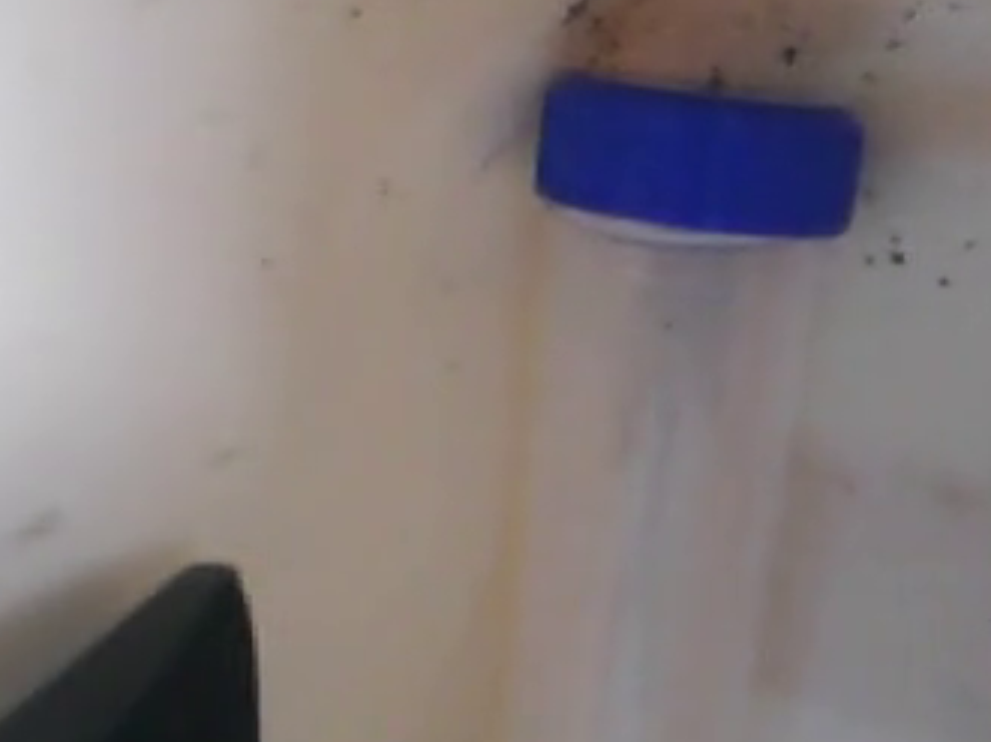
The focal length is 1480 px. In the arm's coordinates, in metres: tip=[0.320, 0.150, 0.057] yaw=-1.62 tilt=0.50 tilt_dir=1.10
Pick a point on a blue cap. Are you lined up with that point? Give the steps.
Blue cap: pixel (698, 157)
Spot straight below the gripper: (868, 472)
Gap right in the image ≈ -0.009 m
Gap up in the image ≈ 0.039 m
Image right, in the arm's axes = (cos(yaw), sin(yaw)) = (cos(-1.62), sin(-1.62)) = (-0.049, -0.999)
Image up, in the arm's axes = (-sin(yaw), cos(yaw)) = (0.999, -0.049)
Move = gap right × image right + gap up × image up = -0.009 × (-0.049, -0.999) + 0.039 × (0.999, -0.049) = (0.039, 0.007) m
Target = tip + move = (0.320, 0.150) + (0.039, 0.007) = (0.359, 0.157) m
Distance to move = √(0.039² + 0.007²) = 0.040 m
Lined up (within 0.02 m)? 0.040 ≥ 0.02, so no
